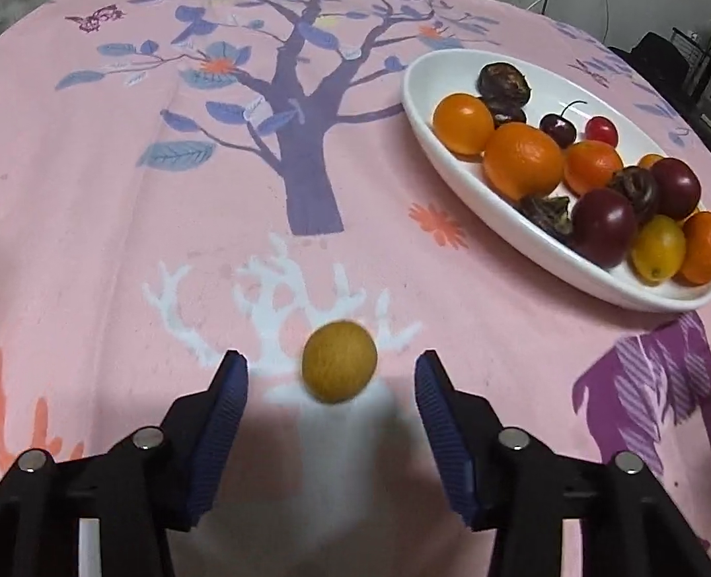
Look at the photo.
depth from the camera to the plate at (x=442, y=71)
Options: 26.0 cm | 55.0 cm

26.0 cm

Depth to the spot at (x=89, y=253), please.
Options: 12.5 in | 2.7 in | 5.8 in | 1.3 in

5.8 in

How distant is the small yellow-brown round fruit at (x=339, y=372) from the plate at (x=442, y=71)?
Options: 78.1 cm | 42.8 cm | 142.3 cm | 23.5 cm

23.5 cm

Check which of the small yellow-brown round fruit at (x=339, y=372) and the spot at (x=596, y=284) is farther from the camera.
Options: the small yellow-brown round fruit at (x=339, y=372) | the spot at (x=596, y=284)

the spot at (x=596, y=284)

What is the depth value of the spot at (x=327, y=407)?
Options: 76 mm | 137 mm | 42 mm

137 mm

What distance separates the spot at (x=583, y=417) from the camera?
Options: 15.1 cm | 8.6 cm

15.1 cm

